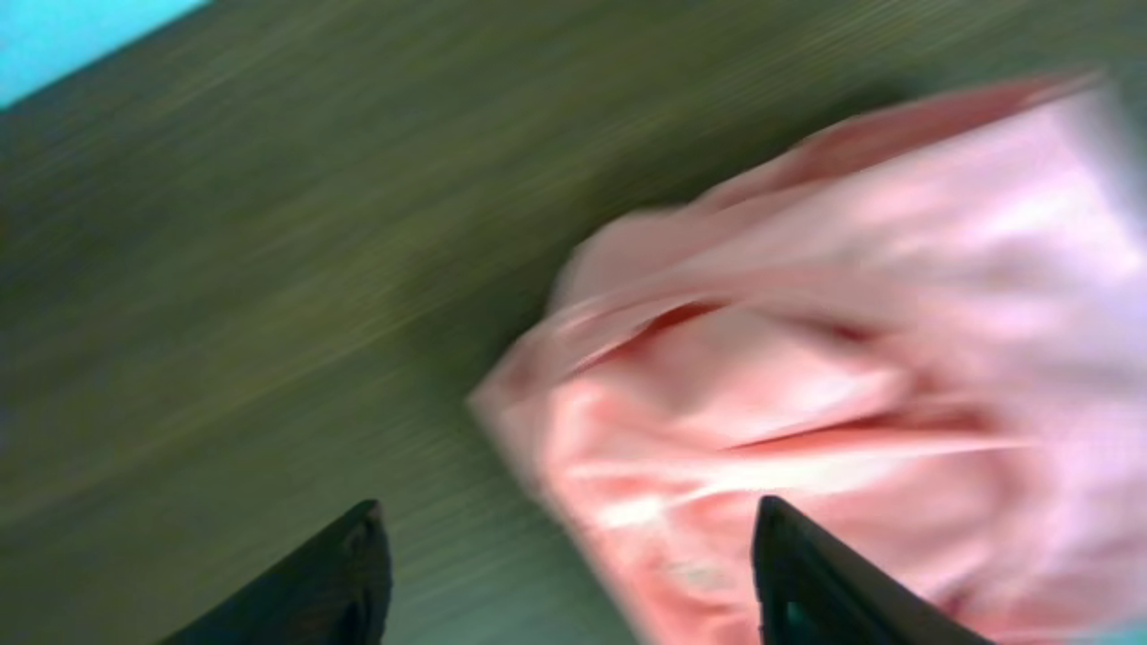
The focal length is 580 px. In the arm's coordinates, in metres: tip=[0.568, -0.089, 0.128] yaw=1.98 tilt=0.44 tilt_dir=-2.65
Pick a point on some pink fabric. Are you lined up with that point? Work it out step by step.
Pink fabric: at (791, 382)
Spot straight below the gripper: (581, 443)
Error right in the picture ≈ 0.053 m
Error up in the picture ≈ 0.019 m
Picture right, in the arm's axes = (cos(yaw), sin(yaw)) = (cos(1.98), sin(1.98)) = (-0.398, 0.917)
Picture up, in the arm's axes = (-sin(yaw), cos(yaw)) = (-0.917, -0.398)
Move = error right * picture right + error up * picture up = 0.053 * (-0.398, 0.917) + 0.019 * (-0.917, -0.398) = (-0.039, 0.041) m
New position = tip + move = (0.568, -0.089) + (-0.039, 0.041) = (0.529, -0.048) m
Distance to move = sqrt((-0.039)^2 + 0.041^2) = 0.057 m
Lined up (within 0.02 m)? 0.057 >= 0.02, so no
